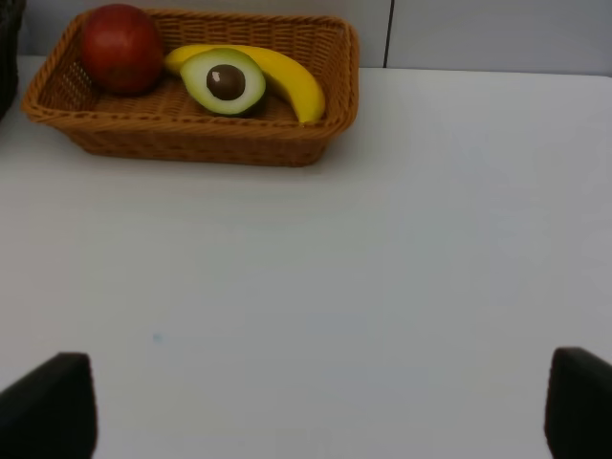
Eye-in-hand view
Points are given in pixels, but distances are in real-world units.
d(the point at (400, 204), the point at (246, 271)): 15.6cm
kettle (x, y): Not found
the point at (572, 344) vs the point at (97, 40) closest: The point at (572, 344)
